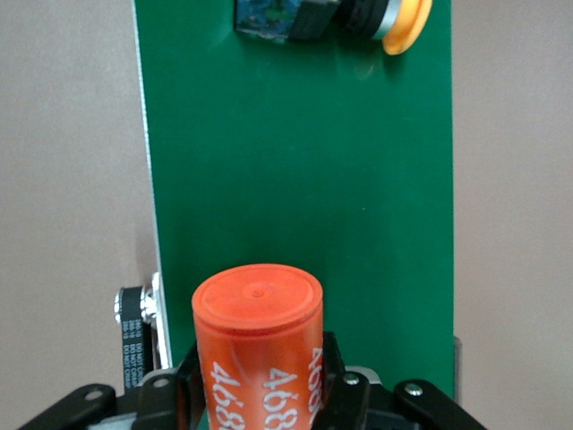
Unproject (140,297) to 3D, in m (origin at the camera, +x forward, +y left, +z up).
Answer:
(0.186, 0.080, -0.043)

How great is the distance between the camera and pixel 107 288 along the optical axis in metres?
0.21

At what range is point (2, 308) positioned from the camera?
203 mm

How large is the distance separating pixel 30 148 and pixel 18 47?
0.06 m

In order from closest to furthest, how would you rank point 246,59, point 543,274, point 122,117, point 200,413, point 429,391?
point 429,391 < point 200,413 < point 246,59 < point 122,117 < point 543,274

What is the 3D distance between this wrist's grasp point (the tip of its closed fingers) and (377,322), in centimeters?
5.8

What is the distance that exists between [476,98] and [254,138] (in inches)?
7.84

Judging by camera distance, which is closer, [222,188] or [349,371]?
[349,371]

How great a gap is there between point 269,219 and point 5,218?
16.0 cm

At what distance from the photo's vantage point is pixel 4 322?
0.667ft

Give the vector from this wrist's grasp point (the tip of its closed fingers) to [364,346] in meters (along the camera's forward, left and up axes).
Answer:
(0.014, -0.049, -0.003)

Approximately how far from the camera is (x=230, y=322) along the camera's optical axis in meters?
0.11

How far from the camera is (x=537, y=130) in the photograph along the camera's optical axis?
0.28 meters

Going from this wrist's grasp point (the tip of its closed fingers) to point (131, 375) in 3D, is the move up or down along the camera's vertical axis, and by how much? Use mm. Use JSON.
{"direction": "down", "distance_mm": 19}

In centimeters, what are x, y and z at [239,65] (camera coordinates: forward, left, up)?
(15.2, 2.2, 6.7)

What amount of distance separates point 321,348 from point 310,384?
13mm

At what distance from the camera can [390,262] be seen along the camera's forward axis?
0.570 feet

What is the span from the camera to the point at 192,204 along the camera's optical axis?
156mm

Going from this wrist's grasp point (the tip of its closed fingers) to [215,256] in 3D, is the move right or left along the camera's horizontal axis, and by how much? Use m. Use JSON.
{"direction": "left", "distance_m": 0.023}

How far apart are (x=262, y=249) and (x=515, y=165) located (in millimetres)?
232

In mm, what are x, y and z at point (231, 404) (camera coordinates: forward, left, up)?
(117, 20, -63)

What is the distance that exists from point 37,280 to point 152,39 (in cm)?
15.8

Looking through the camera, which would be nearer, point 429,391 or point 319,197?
point 429,391

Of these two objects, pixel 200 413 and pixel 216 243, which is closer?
pixel 200 413

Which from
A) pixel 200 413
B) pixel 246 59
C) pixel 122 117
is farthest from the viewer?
pixel 122 117

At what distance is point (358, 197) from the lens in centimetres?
16.7

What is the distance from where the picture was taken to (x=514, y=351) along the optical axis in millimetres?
290
